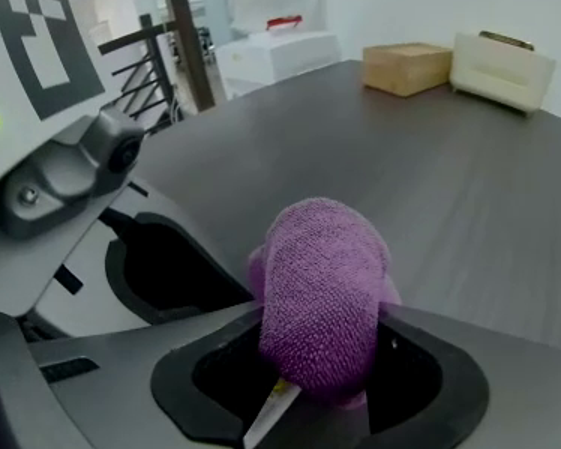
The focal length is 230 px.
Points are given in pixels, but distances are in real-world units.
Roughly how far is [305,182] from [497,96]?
1.446 ft

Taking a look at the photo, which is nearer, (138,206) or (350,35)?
(138,206)

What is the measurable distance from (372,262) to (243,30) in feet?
2.439

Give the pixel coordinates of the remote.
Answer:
(264, 413)

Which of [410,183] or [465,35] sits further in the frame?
[465,35]

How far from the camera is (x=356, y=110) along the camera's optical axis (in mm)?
333

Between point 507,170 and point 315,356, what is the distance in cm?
30.9

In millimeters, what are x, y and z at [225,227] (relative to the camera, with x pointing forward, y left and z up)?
(215, 52, -3)

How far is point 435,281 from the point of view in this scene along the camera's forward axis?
0.468 feet

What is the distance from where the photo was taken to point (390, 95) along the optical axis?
1.184 ft

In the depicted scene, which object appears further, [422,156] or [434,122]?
[434,122]

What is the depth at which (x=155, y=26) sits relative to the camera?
1287mm

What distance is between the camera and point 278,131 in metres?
0.321

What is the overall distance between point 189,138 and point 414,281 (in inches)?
14.80

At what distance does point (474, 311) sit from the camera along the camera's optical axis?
0.121 meters

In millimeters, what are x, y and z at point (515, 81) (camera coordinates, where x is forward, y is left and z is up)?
(226, -425, 251)

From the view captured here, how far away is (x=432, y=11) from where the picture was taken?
32.2 centimetres

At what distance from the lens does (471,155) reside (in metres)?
0.217
